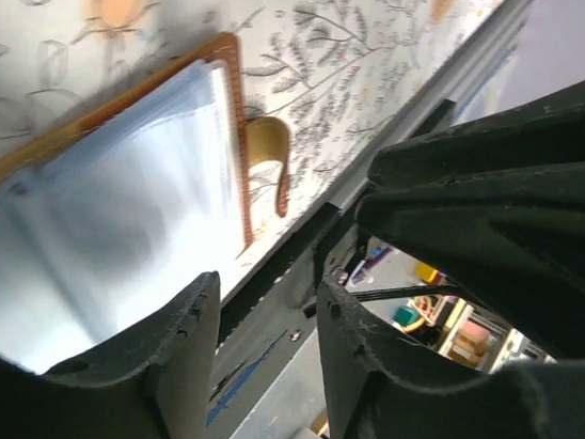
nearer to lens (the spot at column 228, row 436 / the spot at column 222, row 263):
the spot at column 222, row 263
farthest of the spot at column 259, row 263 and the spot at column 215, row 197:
the spot at column 259, row 263
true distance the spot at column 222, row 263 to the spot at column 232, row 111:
73mm
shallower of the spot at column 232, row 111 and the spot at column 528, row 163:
the spot at column 528, row 163
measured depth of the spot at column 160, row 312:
105mm
